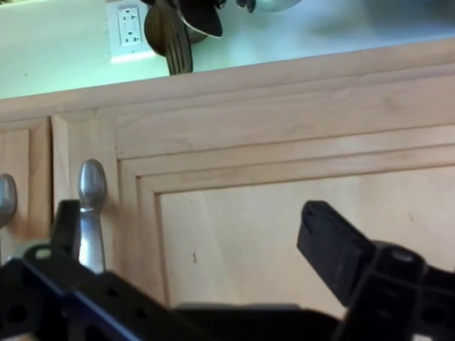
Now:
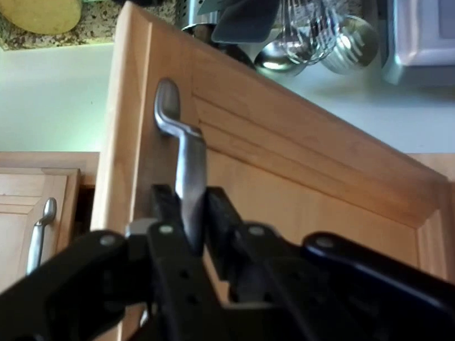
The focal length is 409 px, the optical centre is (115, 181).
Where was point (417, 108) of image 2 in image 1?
[432, 36]
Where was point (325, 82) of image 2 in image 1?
[320, 18]
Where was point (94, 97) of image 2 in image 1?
[28, 67]
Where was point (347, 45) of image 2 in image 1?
out of view
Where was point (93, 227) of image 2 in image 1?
moved
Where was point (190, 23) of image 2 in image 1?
out of view
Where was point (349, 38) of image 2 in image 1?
out of view
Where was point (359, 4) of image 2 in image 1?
out of view
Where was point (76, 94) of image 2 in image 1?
[2, 66]
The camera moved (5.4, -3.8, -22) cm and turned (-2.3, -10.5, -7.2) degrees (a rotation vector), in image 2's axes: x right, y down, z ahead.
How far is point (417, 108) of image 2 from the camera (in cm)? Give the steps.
Same point in image 1: (432, 36)
Lens distortion: small
Corrected for the turn = (432, 36) rotated by (2.3, 10.5, 7.2) degrees = (602, 42)
Shift in x = 602 - 417 = 185 px
Pixels from centre = 602 - 115 = 487 px
Depth = (focal length * move right - pixels from centre * move ahead) / shift = (409 * 5.4 - 487 * (-22)) / 185 = (2208.6 - (-10714)) / 185 = 12922.6 / 185 = 69.9 cm
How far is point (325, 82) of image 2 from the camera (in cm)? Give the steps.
Same point in image 1: (320, 18)
Lens distortion: small
Corrected for the turn = (320, 18) rotated by (2.3, 10.5, 7.2) degrees = (453, 13)
Shift in x = 453 - 325 = 128 px
Pixels from centre = 453 - 115 = 338 px
Depth = (focal length * move right - pixels from centre * move ahead) / shift = (409 * 5.4 - 338 * (-22)) / 128 = (2208.6 - (-7436)) / 128 = 9644.6 / 128 = 75.3 cm
